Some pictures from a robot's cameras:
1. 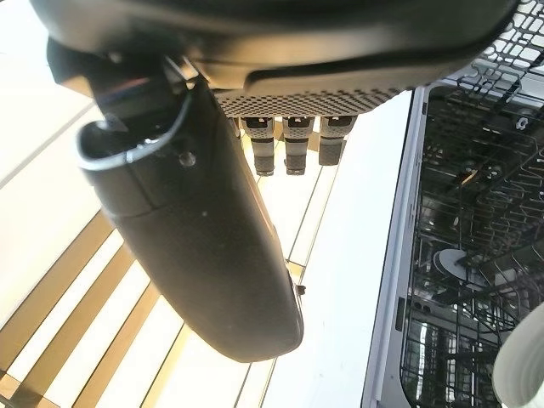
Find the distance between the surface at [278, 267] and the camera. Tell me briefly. Approximately 76 mm.
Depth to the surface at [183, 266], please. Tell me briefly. The surface at [183, 266] sits about 63 mm away.
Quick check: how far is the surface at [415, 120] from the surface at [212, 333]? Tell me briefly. That's roughly 435 mm.
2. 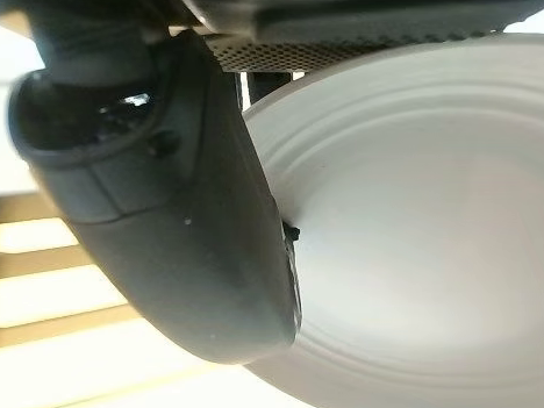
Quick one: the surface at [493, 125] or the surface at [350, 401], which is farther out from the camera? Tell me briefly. The surface at [350, 401], by depth.
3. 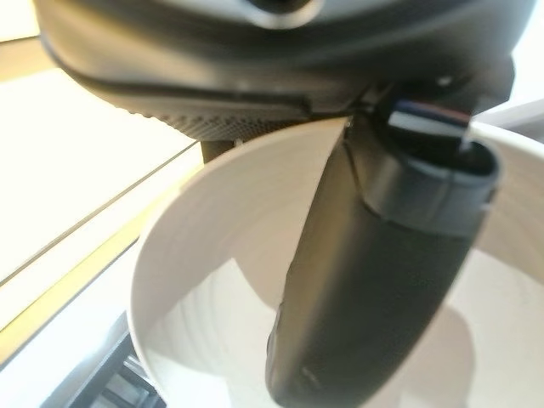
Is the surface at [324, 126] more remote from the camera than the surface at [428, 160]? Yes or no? yes
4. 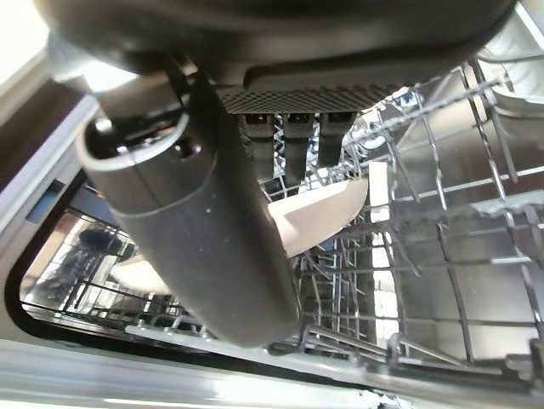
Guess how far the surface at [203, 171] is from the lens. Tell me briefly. Close to 58 mm.
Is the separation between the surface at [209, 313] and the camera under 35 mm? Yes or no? no
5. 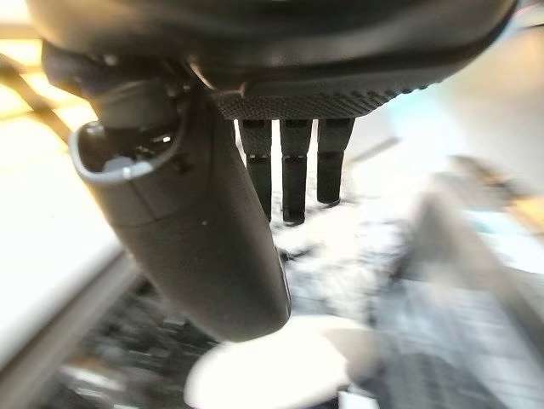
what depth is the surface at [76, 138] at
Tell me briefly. That's 50 mm.
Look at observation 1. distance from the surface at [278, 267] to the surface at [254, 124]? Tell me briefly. approx 80 mm
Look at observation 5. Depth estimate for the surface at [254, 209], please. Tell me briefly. Looks like 68 mm.
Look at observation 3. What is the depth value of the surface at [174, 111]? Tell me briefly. The camera is 62 mm from the surface at [174, 111].
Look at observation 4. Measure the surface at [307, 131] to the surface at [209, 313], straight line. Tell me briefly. Roughly 97 mm in a straight line.
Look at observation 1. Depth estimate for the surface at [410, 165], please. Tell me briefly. Maybe 341 mm.
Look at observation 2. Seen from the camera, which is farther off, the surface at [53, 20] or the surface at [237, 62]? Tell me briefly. The surface at [237, 62] sits farther back.
